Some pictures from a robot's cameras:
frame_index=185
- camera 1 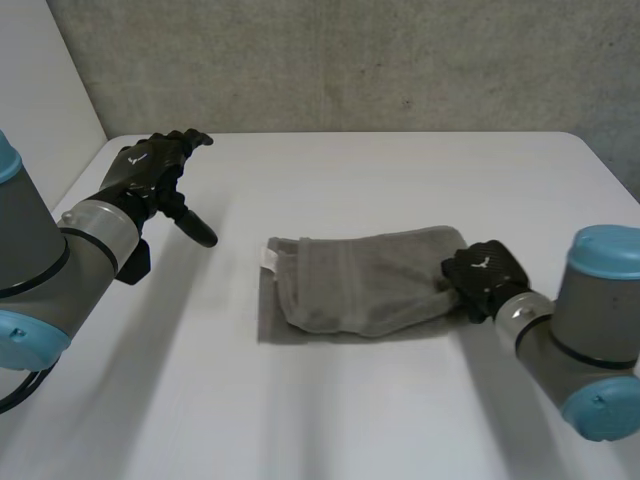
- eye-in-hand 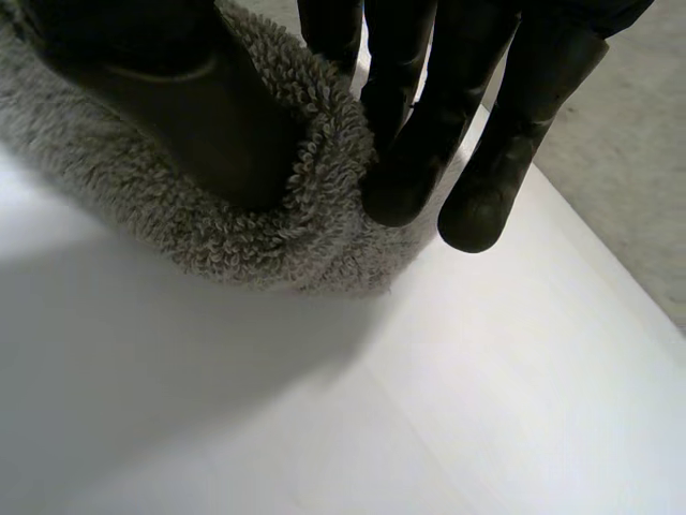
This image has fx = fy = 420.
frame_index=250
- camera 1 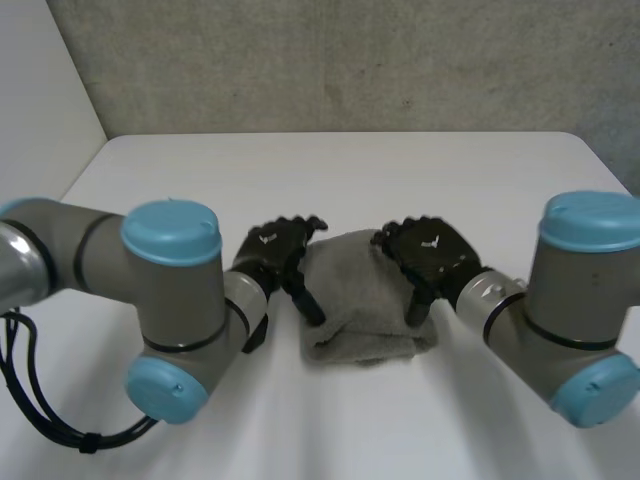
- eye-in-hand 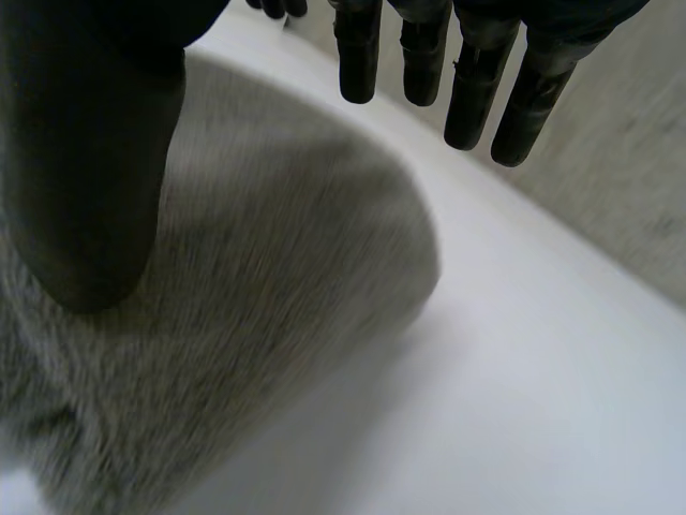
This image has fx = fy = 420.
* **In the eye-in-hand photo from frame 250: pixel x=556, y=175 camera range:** 24 inches
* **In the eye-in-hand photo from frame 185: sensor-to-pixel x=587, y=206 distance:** 23 inches
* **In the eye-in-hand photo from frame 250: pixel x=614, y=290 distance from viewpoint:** 19 inches
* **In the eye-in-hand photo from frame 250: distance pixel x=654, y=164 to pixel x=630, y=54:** 6 inches
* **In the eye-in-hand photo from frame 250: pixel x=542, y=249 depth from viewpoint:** 19 inches
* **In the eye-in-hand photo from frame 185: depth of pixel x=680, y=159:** 20 inches
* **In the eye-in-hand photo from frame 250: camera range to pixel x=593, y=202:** 23 inches
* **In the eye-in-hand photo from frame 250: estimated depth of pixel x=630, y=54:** 21 inches
